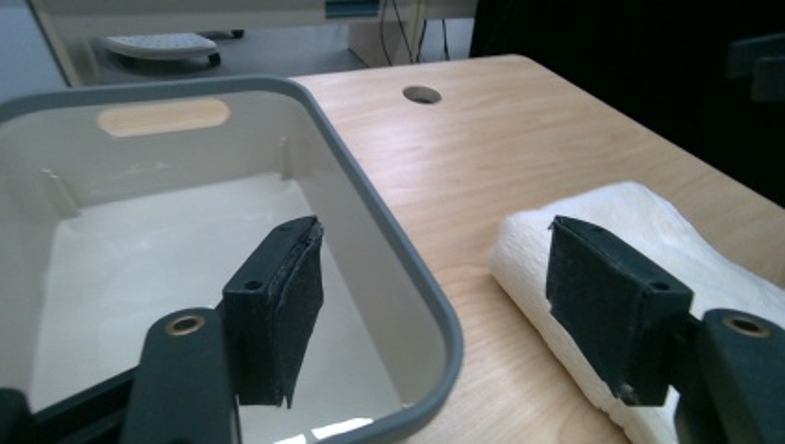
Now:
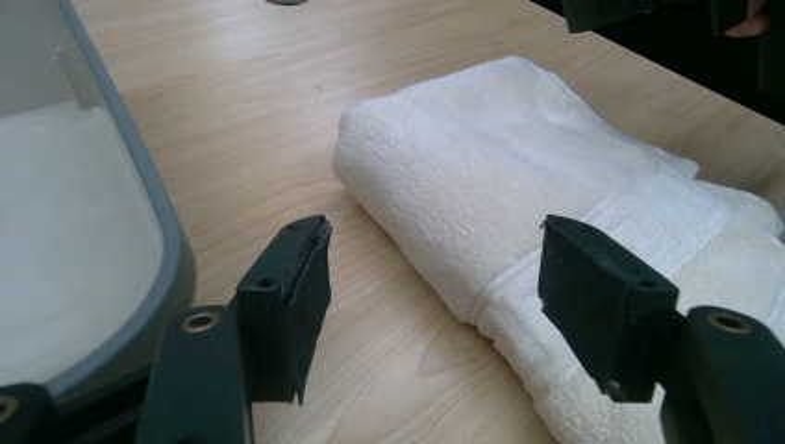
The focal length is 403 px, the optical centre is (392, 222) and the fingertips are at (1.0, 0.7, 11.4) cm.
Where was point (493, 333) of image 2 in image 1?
[626, 422]
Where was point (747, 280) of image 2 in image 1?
out of view
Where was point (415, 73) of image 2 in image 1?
[535, 177]
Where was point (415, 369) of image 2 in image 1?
[554, 440]
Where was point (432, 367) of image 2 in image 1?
[569, 441]
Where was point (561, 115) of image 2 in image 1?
[676, 239]
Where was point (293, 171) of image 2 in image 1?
[444, 253]
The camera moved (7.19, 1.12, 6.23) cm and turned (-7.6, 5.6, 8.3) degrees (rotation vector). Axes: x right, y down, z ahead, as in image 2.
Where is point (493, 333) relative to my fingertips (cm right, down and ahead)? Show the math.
In image 1: (626, 422)
Lens distortion: small
Corrected for the turn = (626, 422) rotated by (7.6, -5.6, -8.3) degrees = (586, 322)
Parallax in x = 586 - 493 = 93 px
Pixels from centre = 586 - 392 = 194 px
Depth = (focal length × move right - pixels from centre × move ahead) / parallax = (403 × 7.19 - 194 × 6.23) / 93 = (2897.57 - 1208.62) / 93 = 1688.95 / 93 = 18.2 cm
Right of the camera = (x - centre x) × depth / focal length = (493 - 392) × 18.2 / 403 = 4.6 cm
Down from the camera = (y - centre y) × depth / focal length = (333 - 222) × 18.2 / 403 = 5.0 cm
Offset = (right, down, depth) - fingertips = (4.6, 5.0, 18.2) - (1.0, 0.7, 11.4) = (3.6, 4.3, 6.8) cm
Would the fingertips close on that exact spot? no
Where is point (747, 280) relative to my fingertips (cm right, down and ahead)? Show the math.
In image 1: out of view, so can't triangulate
Estimated depth ≈ 17.8 cm
Right of the camera = (x - centre x) × depth / focal length = (747 - 392) × 17.8 / 403 = 15.7 cm
Down from the camera = (y - centre y) × depth / focal length = (280 - 222) × 17.8 / 403 = 2.6 cm
Offset = (right, down, depth) - fingertips = (15.7, 2.6, 17.8) - (1.0, 0.7, 11.4) = (14.7, 1.9, 6.4) cm
Would the fingertips close on that exact spot? no
